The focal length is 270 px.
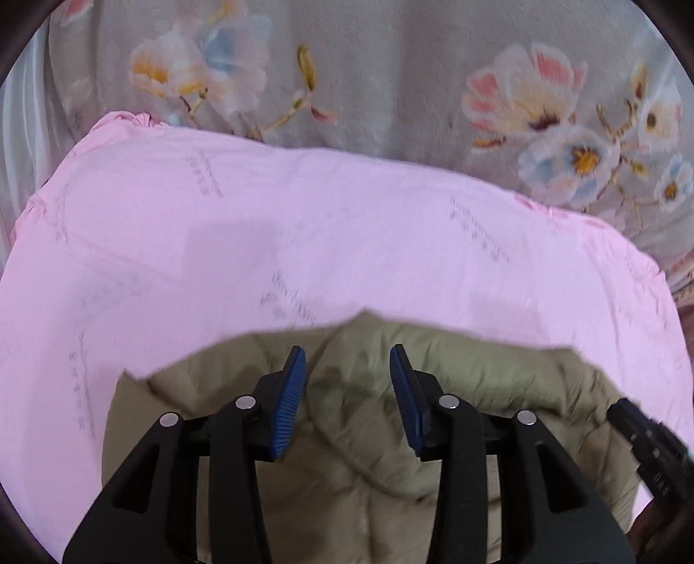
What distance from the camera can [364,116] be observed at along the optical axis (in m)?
0.33

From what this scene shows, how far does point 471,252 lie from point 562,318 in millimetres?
152

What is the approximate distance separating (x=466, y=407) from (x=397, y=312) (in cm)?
17.1

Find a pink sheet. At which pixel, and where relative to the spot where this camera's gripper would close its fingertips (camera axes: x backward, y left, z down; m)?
(304, 243), offset (-0.139, 0.043, -0.074)

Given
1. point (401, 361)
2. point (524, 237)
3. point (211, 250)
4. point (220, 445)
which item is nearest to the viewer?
point (220, 445)

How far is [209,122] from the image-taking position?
346 mm

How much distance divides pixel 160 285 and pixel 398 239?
24.8 cm

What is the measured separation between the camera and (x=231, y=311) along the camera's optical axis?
0.21 metres

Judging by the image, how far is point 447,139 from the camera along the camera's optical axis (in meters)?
0.34

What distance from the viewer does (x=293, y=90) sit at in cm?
29.8

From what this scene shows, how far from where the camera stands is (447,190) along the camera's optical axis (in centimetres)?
33.2

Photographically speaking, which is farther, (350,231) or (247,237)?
(350,231)

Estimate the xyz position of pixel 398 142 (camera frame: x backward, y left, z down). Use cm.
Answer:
(-36.1, -7.9, -21.0)

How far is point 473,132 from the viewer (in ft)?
1.05

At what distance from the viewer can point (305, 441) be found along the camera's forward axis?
0.15m

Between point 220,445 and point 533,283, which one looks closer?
point 220,445

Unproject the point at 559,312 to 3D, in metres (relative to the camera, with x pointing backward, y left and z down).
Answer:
(-0.254, -0.266, 0.038)

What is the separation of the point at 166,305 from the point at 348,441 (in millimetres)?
186
